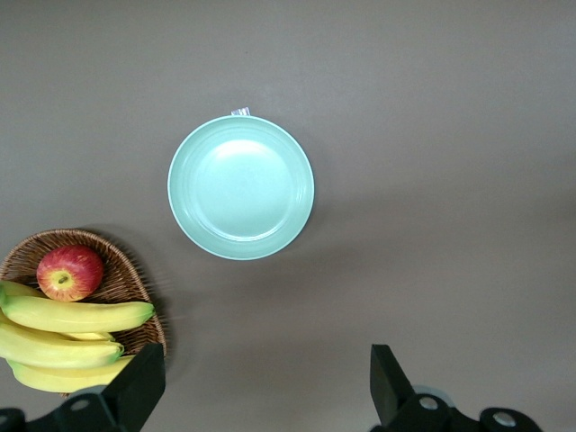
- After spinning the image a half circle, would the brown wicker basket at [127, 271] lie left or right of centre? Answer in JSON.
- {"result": "right"}
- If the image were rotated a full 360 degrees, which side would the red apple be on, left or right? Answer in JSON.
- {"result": "left"}
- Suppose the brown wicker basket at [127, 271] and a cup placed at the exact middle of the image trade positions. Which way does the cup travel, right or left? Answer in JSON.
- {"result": "left"}
